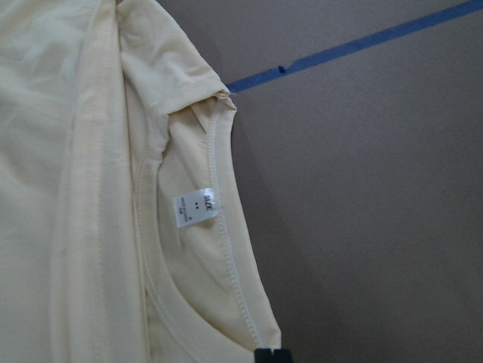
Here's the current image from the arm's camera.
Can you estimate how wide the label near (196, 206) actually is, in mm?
approximately 29 mm
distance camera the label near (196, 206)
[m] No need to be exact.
approximately 0.23 m
